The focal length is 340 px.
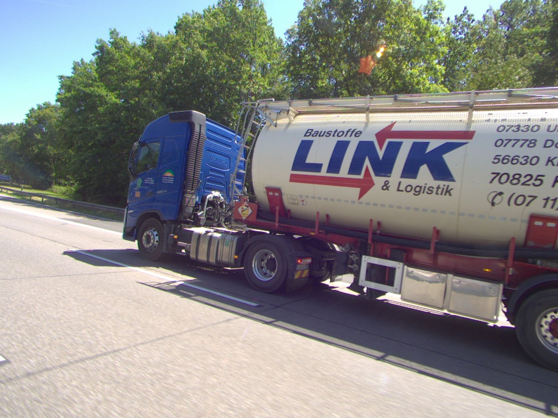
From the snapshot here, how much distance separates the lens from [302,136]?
6678 mm

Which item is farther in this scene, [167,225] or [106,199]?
[106,199]

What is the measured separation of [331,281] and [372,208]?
4.77 feet

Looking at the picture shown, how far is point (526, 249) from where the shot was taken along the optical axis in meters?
4.98

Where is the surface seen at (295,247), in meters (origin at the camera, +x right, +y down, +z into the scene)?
(0.32, 0.70, 6.48)

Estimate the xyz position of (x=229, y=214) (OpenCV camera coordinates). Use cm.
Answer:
(-120, 12, 842)

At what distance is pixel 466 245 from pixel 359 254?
244 centimetres

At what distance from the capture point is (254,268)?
703 centimetres

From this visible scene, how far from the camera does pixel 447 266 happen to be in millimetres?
5402

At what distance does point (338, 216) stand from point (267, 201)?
72.2 inches

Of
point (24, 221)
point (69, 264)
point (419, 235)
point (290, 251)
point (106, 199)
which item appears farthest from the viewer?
point (106, 199)

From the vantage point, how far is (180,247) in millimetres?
8139

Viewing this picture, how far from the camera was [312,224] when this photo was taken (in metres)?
6.30

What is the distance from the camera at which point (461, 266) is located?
5437 millimetres

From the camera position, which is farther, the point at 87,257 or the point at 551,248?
the point at 87,257

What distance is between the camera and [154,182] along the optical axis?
8.84 meters

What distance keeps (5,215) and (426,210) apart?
18.2 meters

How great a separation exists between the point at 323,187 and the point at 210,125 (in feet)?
10.8

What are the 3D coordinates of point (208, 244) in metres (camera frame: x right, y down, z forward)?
(-1.58, 0.78, 7.81)

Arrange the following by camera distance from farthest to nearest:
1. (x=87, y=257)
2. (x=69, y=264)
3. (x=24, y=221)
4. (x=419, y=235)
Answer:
1. (x=24, y=221)
2. (x=87, y=257)
3. (x=69, y=264)
4. (x=419, y=235)

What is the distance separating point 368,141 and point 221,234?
389 cm

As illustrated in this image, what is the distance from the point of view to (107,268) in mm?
7370

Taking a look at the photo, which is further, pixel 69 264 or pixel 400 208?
pixel 69 264
